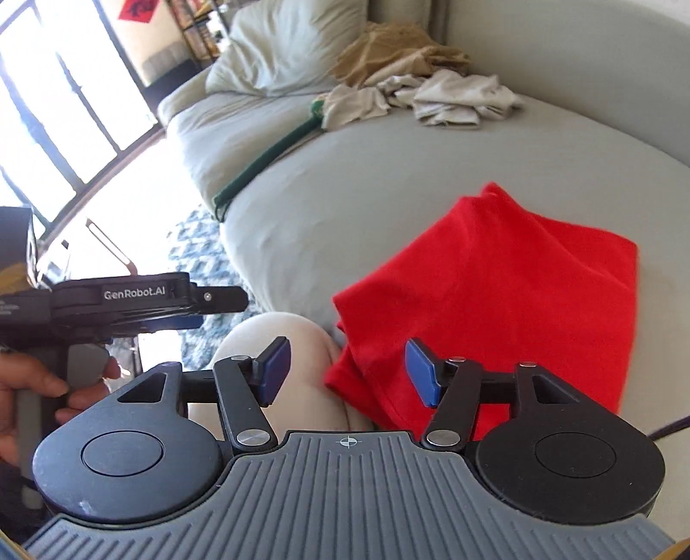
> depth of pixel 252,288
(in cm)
Pixel 252,288 sits about 39.2 cm away.
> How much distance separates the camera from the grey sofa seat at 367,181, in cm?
40.5 cm from the camera.
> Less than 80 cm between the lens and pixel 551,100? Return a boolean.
true
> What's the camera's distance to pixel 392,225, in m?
0.339 m.
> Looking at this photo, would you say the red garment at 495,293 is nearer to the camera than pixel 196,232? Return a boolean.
true
